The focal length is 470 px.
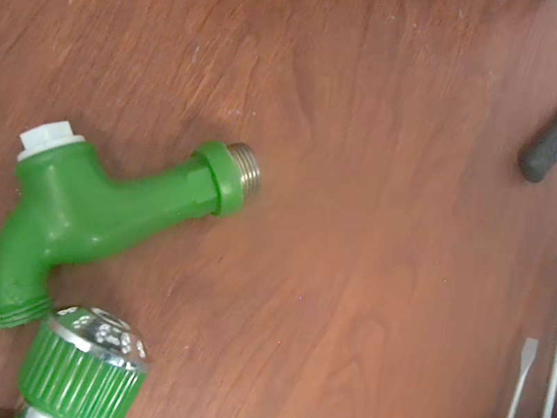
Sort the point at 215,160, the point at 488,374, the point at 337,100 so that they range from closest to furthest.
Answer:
the point at 215,160
the point at 337,100
the point at 488,374

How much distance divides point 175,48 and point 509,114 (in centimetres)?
20.3

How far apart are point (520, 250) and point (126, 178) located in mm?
233

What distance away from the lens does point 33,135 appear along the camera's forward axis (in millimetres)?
157

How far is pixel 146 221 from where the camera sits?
0.559ft

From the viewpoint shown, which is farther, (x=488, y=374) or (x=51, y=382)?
(x=488, y=374)

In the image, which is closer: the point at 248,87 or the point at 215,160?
the point at 215,160

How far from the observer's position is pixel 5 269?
15.1cm

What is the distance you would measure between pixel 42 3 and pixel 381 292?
0.188 meters

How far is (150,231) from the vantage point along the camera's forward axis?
174mm

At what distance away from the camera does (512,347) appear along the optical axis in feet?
0.912

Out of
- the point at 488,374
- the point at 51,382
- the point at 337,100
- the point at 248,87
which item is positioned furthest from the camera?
the point at 488,374

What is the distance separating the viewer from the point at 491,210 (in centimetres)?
28.1

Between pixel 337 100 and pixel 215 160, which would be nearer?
pixel 215 160

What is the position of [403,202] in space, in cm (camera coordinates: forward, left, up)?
(25.1, -6.5, 0.2)

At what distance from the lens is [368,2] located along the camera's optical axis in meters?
0.252

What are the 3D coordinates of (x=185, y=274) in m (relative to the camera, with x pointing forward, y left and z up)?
(0.194, 0.039, -0.027)

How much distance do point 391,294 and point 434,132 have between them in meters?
0.088

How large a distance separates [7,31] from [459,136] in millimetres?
223

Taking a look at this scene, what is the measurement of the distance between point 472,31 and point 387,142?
0.295 feet

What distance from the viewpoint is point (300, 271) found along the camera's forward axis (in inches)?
8.63

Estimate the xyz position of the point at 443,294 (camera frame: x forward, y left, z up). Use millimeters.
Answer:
(258, -91, -45)

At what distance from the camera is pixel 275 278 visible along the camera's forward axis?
0.213 m
